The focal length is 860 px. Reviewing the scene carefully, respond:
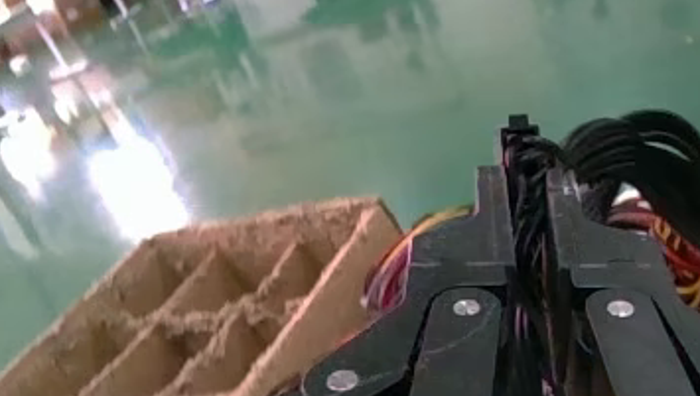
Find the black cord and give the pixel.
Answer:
(693, 201)

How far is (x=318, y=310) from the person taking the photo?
1.832ft

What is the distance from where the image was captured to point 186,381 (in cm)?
58.6

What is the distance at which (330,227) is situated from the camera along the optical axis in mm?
676

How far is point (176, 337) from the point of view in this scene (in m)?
0.661
